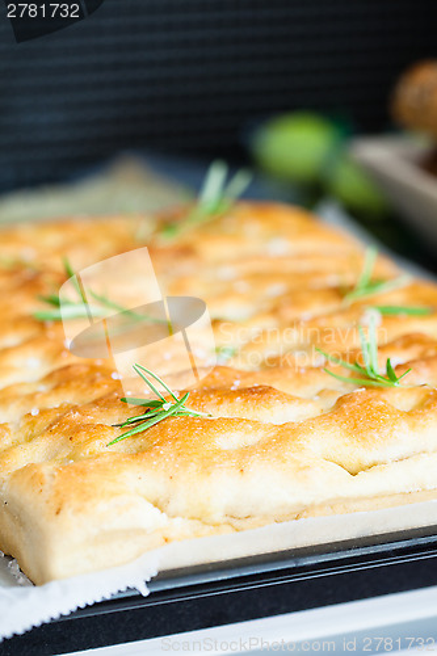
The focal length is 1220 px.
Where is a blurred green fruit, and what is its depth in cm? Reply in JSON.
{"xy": [295, 146], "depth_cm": 72.3}
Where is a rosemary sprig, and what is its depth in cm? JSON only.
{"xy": [83, 305], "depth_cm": 46.8}
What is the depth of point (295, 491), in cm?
39.3
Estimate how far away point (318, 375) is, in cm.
43.1
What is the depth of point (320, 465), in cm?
39.8
